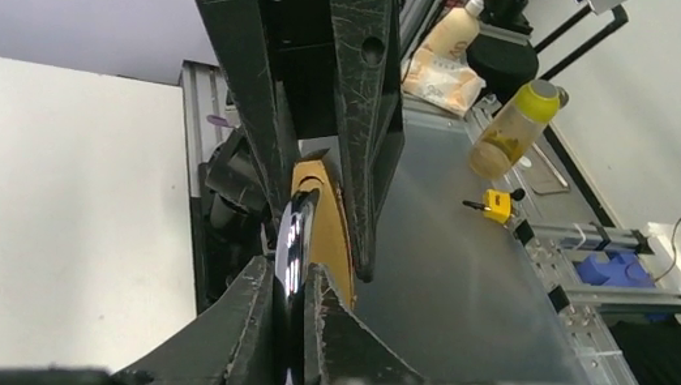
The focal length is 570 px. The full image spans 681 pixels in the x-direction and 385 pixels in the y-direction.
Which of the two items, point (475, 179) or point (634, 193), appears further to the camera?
point (634, 193)

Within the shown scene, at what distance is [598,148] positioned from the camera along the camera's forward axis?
105.80 inches

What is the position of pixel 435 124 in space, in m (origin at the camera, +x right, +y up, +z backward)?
(0.167, 0.120, -1.016)

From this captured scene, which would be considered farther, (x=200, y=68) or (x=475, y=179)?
(x=475, y=179)

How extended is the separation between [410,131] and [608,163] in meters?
1.99

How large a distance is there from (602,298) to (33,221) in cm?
77.9

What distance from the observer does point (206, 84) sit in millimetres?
837

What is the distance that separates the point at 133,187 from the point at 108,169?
3.8 centimetres

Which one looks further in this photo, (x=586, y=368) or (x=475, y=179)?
(x=475, y=179)

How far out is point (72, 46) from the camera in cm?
77.9

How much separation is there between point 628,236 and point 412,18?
54.7 centimetres

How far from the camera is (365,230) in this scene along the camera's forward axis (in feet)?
0.67

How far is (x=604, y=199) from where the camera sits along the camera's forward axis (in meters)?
2.63

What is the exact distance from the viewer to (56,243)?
569 mm

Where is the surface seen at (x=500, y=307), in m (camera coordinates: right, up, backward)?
(0.217, -0.157, -0.778)

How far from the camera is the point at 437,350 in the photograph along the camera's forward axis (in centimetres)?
68.5

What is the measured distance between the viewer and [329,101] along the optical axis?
228 mm
